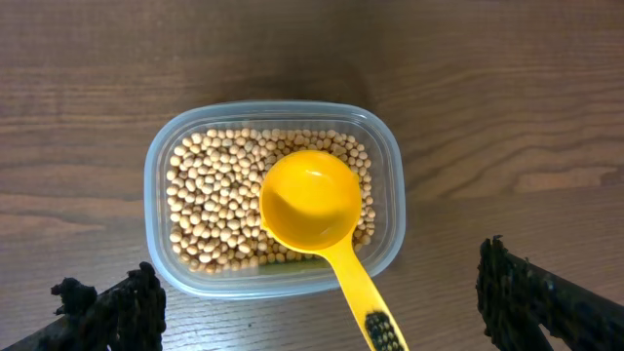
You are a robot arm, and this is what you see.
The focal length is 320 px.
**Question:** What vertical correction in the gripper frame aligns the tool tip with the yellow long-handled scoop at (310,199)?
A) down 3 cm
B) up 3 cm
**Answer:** A

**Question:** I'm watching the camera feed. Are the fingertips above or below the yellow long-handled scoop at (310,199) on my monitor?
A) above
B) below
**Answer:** B

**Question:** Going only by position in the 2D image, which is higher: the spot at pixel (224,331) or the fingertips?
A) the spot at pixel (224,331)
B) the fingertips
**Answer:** B

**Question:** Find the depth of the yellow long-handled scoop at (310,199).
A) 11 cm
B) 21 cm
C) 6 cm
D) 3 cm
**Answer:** B

